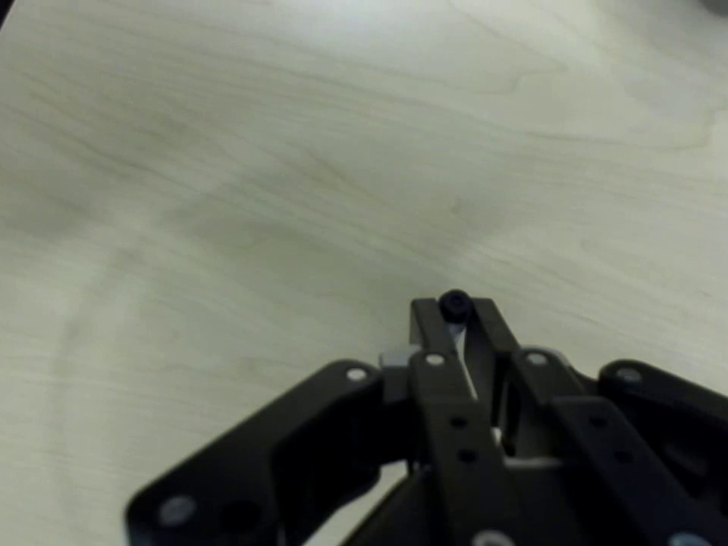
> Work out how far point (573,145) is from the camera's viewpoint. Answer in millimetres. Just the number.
319
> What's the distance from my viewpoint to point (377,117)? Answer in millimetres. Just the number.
304
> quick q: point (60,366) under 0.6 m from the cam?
Yes.
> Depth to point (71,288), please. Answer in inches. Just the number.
13
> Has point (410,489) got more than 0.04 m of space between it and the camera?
Yes.
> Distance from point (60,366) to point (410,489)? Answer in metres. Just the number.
0.32
